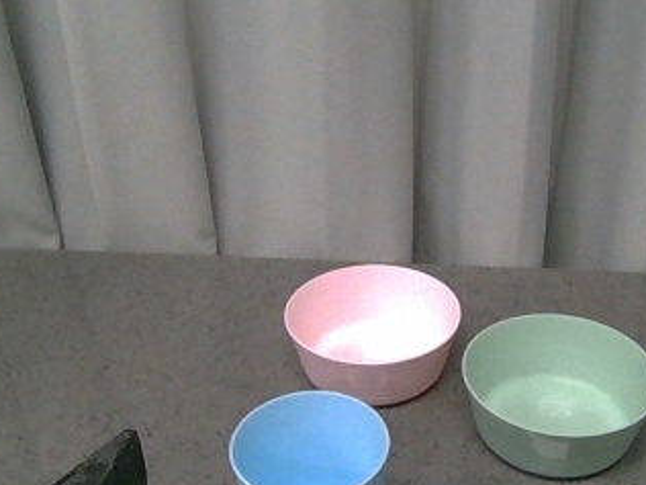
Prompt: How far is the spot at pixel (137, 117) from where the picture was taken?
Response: ~25.2 inches

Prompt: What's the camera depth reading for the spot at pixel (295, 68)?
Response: ~24.1 inches

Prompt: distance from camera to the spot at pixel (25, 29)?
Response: ~25.3 inches

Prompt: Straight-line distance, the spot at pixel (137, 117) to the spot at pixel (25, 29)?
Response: ~4.2 inches

